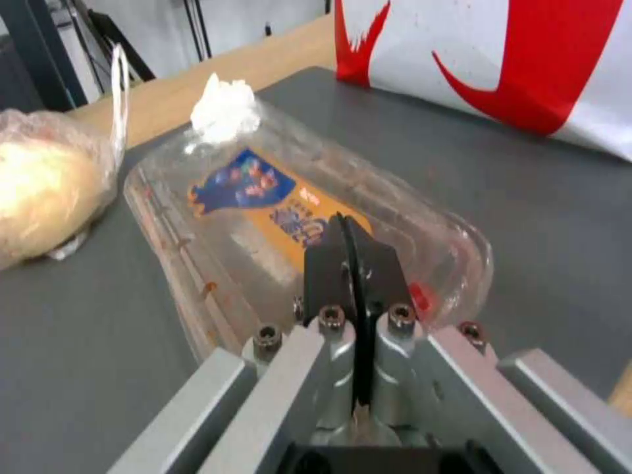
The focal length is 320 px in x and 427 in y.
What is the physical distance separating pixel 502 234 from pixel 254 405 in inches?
6.27

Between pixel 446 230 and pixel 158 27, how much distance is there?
3.138m

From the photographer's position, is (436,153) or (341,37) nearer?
(436,153)

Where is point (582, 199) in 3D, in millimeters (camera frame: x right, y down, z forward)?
(152, -17, 181)

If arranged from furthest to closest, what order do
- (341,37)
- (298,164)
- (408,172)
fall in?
1. (341,37)
2. (298,164)
3. (408,172)

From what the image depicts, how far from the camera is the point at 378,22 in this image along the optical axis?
0.897 feet

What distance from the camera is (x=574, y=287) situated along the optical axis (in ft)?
0.475

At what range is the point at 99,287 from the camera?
20.0 centimetres

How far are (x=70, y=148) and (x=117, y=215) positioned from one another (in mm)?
48

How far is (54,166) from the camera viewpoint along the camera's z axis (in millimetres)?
226

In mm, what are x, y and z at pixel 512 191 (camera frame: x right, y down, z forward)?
(121, -22, 196)

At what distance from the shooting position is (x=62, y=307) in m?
0.192

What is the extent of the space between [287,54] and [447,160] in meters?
0.386

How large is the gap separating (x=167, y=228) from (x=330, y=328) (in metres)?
0.180

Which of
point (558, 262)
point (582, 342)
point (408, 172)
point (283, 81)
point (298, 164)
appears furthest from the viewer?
point (283, 81)

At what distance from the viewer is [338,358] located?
90 mm

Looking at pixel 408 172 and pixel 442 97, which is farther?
pixel 442 97

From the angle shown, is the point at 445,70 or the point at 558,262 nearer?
the point at 558,262

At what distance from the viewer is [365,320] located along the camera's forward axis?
101mm

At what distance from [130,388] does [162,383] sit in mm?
16

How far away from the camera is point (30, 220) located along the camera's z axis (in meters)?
0.215

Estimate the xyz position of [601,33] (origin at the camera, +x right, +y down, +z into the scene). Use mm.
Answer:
(157, -84, 175)

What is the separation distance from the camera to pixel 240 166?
0.894 ft
